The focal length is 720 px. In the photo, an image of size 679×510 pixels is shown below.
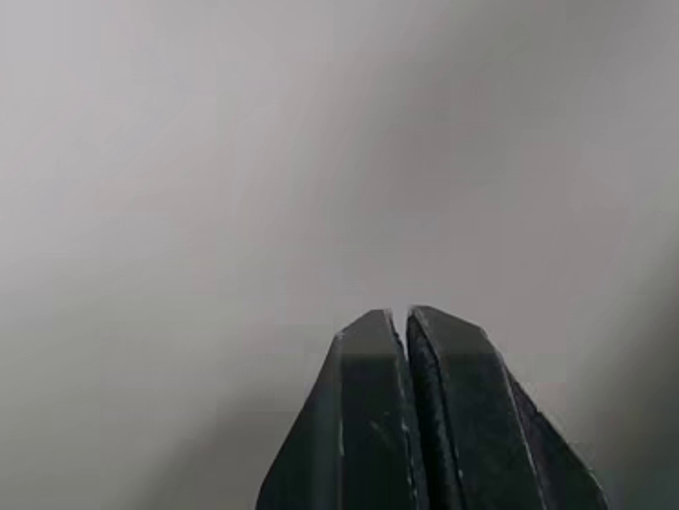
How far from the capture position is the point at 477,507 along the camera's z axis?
5.9 cm

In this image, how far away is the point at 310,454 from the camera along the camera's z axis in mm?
68

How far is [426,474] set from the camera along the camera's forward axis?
0.067 meters

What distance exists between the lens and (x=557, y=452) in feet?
0.219

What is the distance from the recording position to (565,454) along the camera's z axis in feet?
0.219

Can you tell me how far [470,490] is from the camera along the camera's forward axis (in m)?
0.061

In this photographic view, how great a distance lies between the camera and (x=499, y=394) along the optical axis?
70 mm
